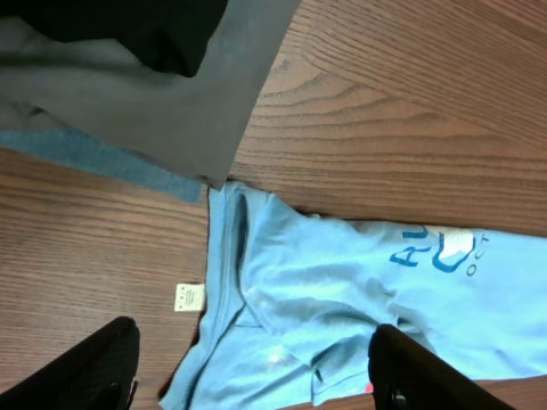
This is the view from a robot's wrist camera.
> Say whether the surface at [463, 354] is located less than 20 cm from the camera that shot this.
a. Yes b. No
b.
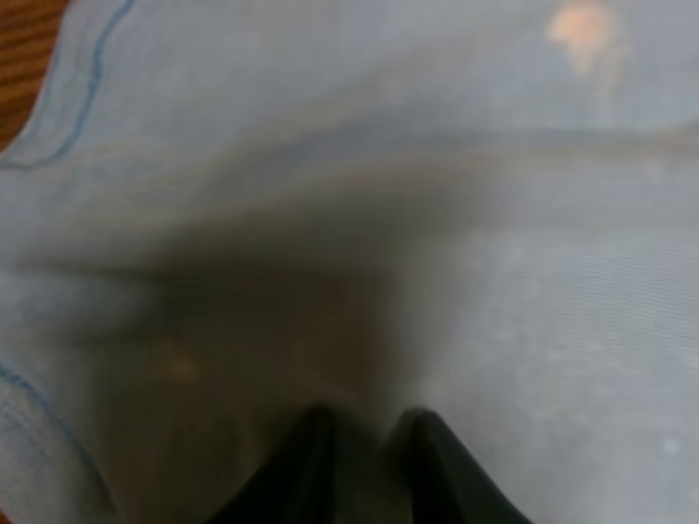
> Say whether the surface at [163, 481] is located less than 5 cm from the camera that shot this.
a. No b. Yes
a.
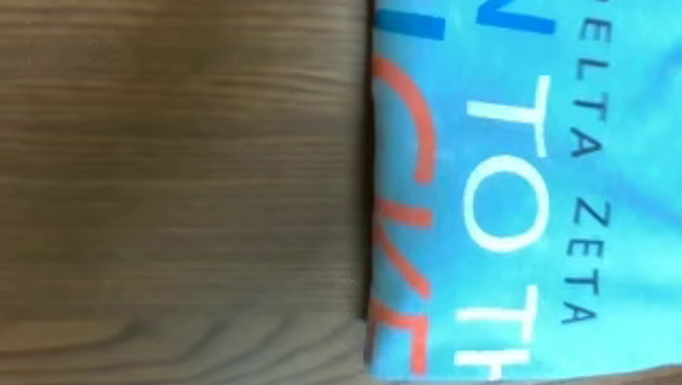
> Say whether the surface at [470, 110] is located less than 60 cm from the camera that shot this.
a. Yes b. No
a.
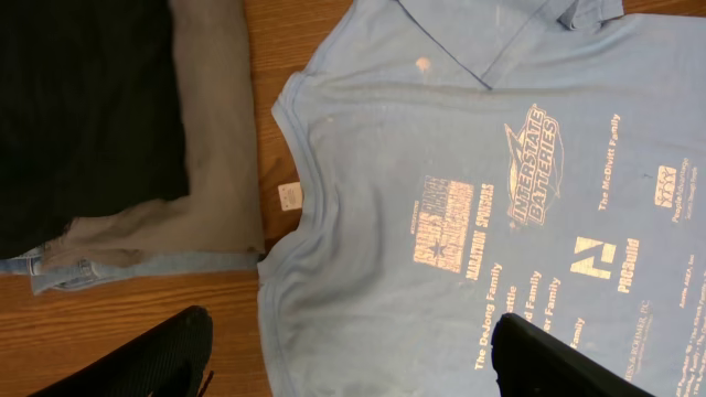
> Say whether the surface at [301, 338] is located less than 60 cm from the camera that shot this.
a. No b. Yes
b.
